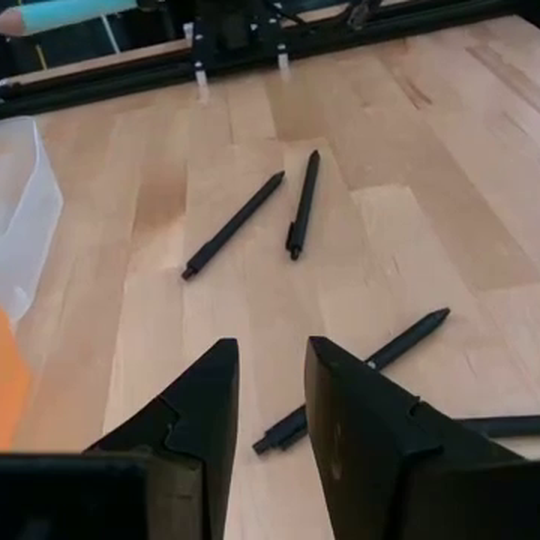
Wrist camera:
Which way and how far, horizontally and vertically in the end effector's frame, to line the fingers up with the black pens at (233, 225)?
Move 0.8 centimetres to the left and 4.1 centimetres down.
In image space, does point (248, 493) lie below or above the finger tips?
In the image, point (248, 493) is below the finger tips.
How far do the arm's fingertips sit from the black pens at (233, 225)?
Something like 28.6 centimetres.
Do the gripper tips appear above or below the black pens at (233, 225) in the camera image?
In the camera image, the gripper tips are below the black pens at (233, 225).
